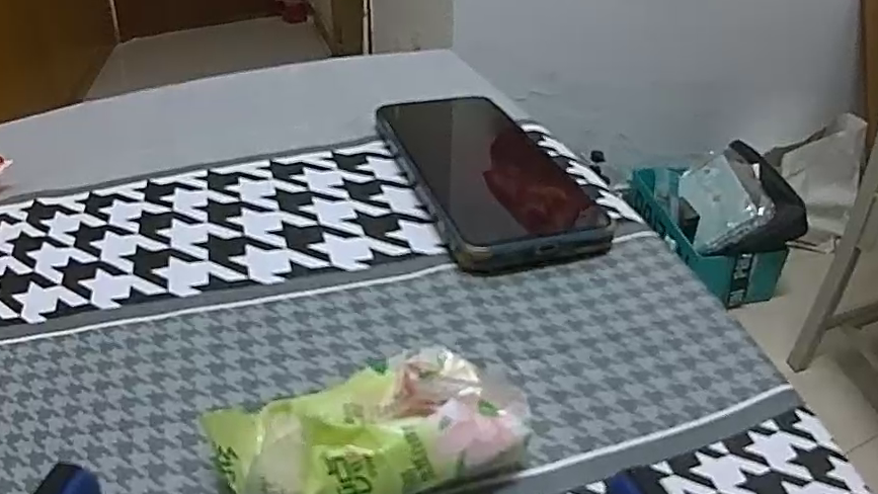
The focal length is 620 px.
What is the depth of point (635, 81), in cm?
133.8
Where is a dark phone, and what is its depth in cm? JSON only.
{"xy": [493, 182], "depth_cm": 29.3}
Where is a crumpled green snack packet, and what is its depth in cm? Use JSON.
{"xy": [370, 449], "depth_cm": 15.1}
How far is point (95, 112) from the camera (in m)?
0.44
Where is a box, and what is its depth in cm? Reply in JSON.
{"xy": [719, 224], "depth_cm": 128.0}
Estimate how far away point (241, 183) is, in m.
0.33
